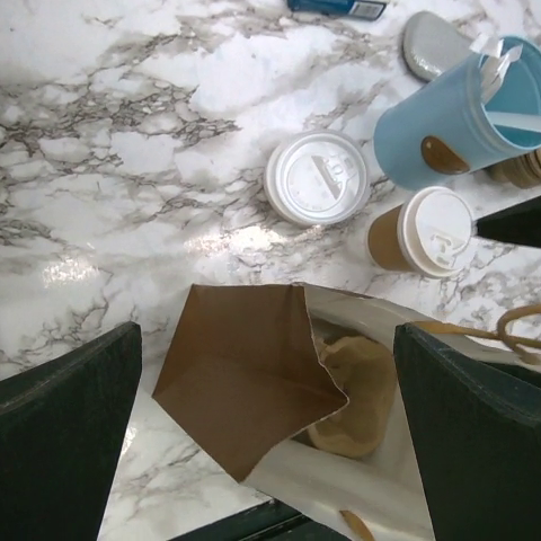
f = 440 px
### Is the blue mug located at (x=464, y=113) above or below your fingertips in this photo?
In the photo, the blue mug located at (x=464, y=113) is above the fingertips.

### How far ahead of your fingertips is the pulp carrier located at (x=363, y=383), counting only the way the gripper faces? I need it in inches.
Around 4.1in to go.

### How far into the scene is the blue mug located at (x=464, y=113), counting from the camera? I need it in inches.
Approximately 15.3in.

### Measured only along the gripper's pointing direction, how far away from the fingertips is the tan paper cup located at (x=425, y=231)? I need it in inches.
The tan paper cup located at (x=425, y=231) is 8.4in ahead.

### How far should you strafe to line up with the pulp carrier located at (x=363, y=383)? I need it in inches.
3.0in to the right to line up with the pulp carrier located at (x=363, y=383).

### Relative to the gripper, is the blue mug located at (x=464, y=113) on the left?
no

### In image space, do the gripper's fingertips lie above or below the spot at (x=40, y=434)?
The gripper's fingertips appear above the spot at (x=40, y=434) in the shot.

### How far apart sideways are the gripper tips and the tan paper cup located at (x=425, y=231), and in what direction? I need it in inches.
For the tan paper cup located at (x=425, y=231): 5.3in to the right.

